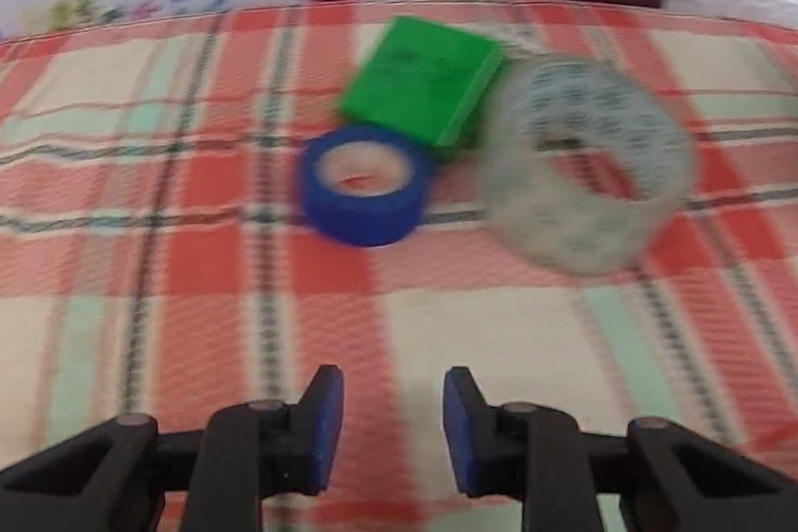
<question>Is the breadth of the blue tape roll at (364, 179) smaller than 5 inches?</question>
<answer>yes</answer>
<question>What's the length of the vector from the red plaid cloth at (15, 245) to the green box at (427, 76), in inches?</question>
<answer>7.8 inches</answer>
